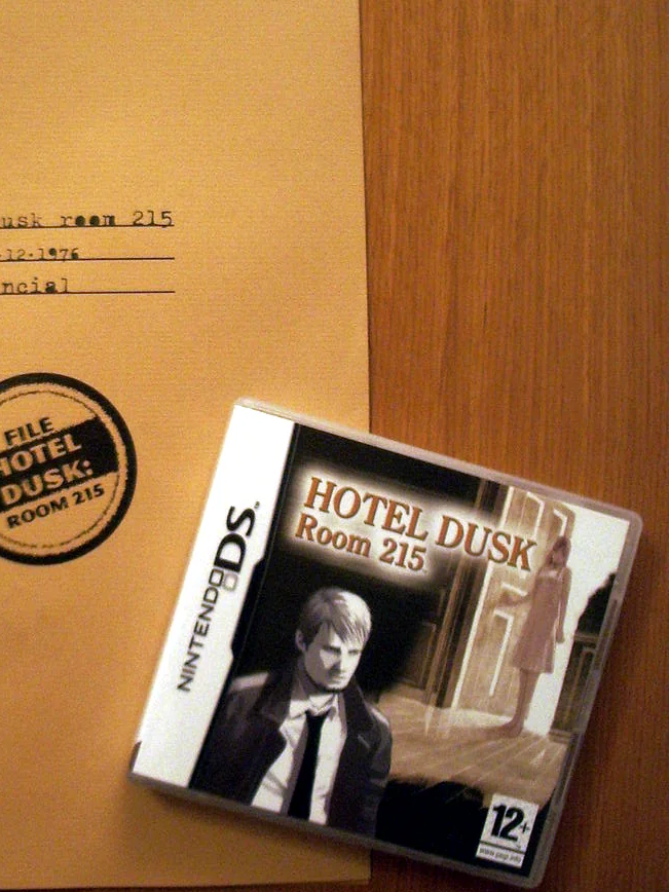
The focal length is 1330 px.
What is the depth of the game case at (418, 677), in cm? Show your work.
Edge pixels: (179, 590), (592, 712)
Actual span ≈ 13.9 cm
Span in the image = √((592 − 179)² + (712 − 590)²) = 431 px
Distance from the camera = focal length × actual span / span in the image = 1330 × 13.9 / 431 = 42.9 cm
